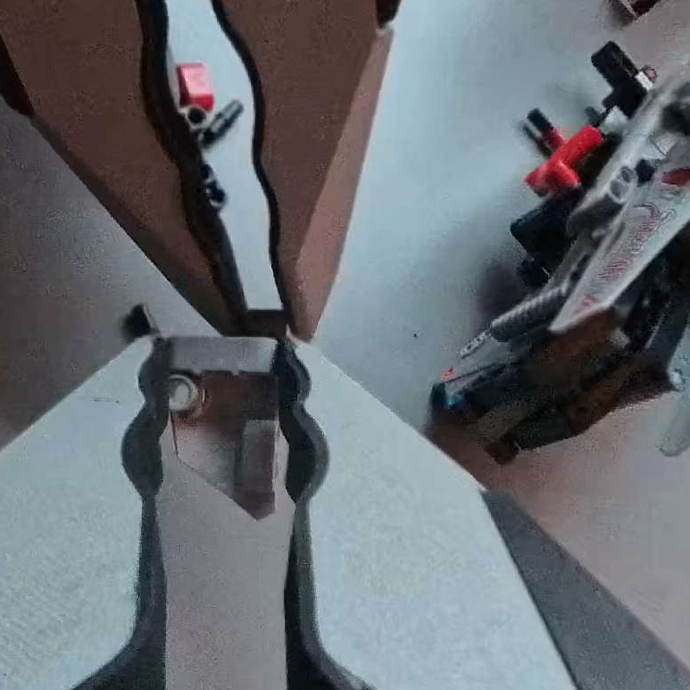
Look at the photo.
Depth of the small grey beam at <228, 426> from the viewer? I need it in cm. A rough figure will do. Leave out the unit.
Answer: 14
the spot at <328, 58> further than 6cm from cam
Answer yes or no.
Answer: yes
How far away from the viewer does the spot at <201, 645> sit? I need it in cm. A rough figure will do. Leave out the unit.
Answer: 17
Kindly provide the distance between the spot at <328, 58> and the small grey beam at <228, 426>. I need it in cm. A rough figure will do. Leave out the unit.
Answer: 7
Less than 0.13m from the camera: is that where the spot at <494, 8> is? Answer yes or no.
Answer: no
